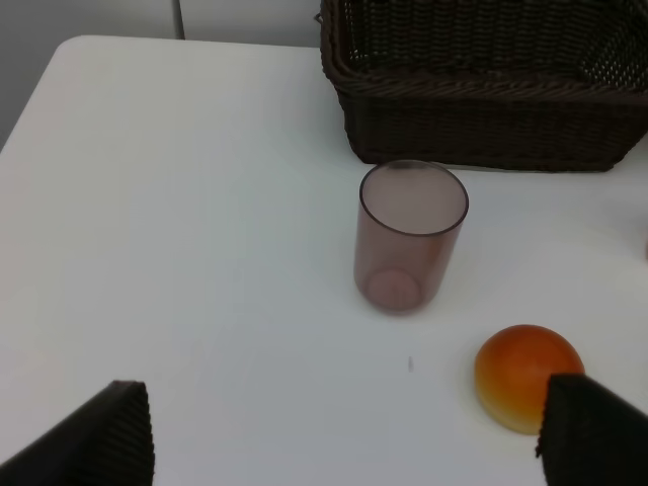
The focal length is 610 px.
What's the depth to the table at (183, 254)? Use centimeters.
48.7 cm.

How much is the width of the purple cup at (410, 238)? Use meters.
0.065 m.

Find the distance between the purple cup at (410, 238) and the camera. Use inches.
14.9 in.

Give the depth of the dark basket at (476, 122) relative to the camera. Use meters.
0.498 m.

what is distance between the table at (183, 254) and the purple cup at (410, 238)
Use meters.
0.196 m.

